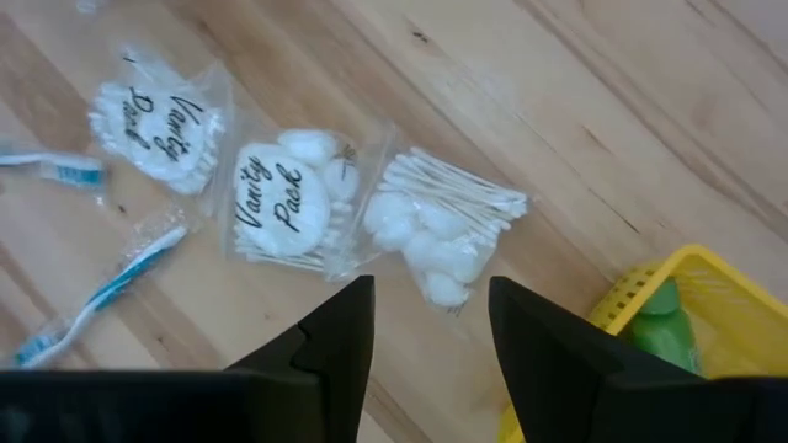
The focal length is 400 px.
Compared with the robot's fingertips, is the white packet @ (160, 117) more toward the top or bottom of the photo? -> Top.
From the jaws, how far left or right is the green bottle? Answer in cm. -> 12.4 centimetres right.
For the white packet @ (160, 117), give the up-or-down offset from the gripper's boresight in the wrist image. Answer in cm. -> 3.2 centimetres up.
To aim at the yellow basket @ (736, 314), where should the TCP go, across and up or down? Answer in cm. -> 16.0 centimetres right and 5.6 centimetres down.
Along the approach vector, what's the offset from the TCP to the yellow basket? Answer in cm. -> 7.3 centimetres.
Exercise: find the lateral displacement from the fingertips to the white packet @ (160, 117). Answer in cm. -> 15.1 centimetres left.
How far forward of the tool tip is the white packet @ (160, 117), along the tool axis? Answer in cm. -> 14.6 centimetres.
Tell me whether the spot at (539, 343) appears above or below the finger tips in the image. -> Below.
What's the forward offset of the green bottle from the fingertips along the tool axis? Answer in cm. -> 7.2 centimetres.
